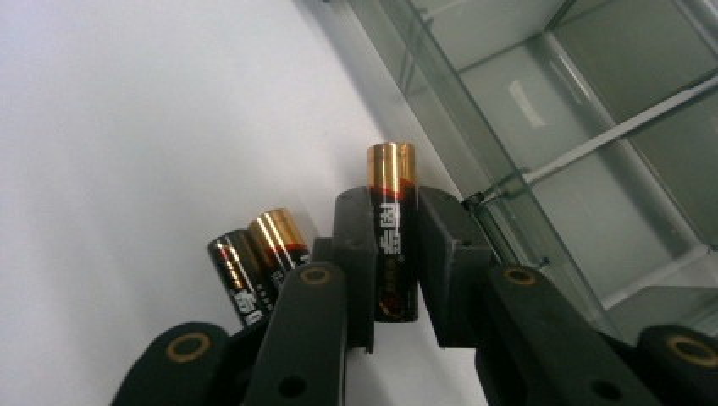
Q: The spot at pixel (458, 131) or the spot at pixel (552, 49), farther from camera? Answer in a sentence.
A: Of the spot at pixel (458, 131) and the spot at pixel (552, 49), the one farther from the camera is the spot at pixel (552, 49).
Q: In this picture, how far from the camera is the spot at pixel (204, 110)? Use cm. No need to be exact. Answer in a sentence.
A: The spot at pixel (204, 110) has a depth from the camera of 14 centimetres.
Q: What's the camera's distance to the spot at pixel (451, 170)? Use cm. No need to be exact. Answer in a sentence.
A: From where the picture was taken, the spot at pixel (451, 170) is about 12 centimetres away.
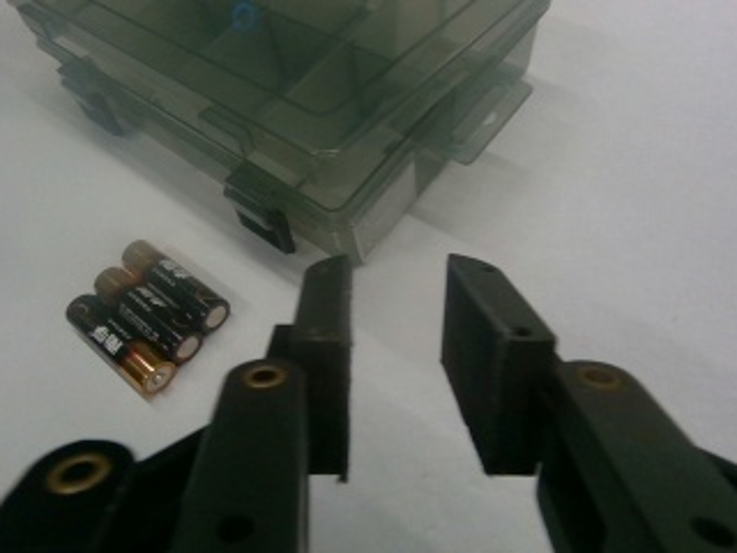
Q: The spot at pixel (487, 365) or the spot at pixel (360, 309), farther from camera? Answer in a sentence.
A: Of the spot at pixel (487, 365) and the spot at pixel (360, 309), the one farther from the camera is the spot at pixel (360, 309).
Q: In this picture, how far from the camera is the spot at pixel (692, 339)? Use cm. No need to be exact. Answer in a sentence.
A: The spot at pixel (692, 339) has a depth from the camera of 17 centimetres.
Q: What's the camera's distance to the spot at pixel (169, 307)? Use cm. No need to be exact. Answer in a sentence.
A: From where the picture was taken, the spot at pixel (169, 307) is about 18 centimetres away.
